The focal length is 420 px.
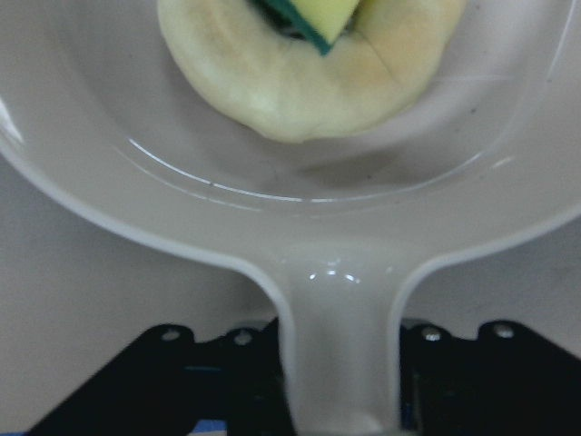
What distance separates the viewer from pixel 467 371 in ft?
0.322

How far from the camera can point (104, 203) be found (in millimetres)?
131

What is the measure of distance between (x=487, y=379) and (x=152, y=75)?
150mm

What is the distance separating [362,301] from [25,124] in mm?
118

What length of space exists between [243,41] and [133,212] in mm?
64

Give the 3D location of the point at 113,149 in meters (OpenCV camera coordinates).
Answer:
(-0.067, -0.025, 0.154)

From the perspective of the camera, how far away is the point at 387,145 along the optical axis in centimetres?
16.7

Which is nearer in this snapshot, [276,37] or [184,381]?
[184,381]

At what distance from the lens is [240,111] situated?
0.137 meters

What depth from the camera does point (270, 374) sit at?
3.66 inches

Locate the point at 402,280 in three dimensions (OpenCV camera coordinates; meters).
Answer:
(0.032, 0.018, 0.123)

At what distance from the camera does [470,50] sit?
0.548 feet

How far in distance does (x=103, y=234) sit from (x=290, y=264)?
0.345 feet

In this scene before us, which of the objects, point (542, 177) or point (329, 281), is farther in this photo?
point (542, 177)

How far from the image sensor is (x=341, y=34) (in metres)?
0.134

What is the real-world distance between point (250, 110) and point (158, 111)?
4.8 centimetres

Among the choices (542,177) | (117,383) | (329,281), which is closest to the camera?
(117,383)

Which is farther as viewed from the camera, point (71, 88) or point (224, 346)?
point (71, 88)

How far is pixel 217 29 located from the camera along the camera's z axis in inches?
5.05

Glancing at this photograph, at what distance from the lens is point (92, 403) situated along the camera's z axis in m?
0.084

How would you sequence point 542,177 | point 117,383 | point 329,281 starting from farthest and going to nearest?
point 542,177, point 329,281, point 117,383

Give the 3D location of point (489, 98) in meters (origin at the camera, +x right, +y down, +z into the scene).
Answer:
(0.079, -0.048, 0.169)

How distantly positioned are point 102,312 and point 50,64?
10.9cm
